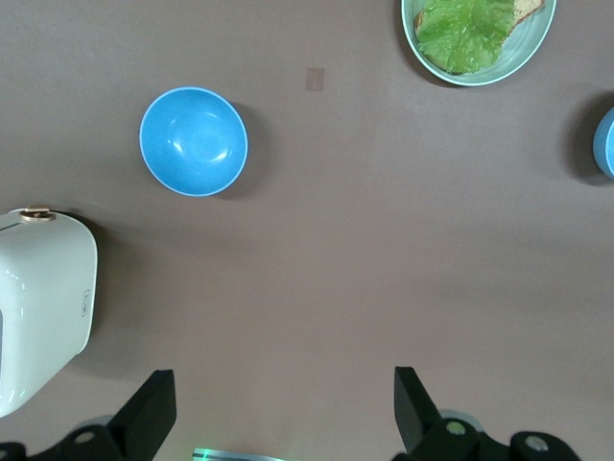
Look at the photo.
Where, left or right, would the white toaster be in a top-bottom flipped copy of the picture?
Left
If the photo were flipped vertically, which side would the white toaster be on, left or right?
Left
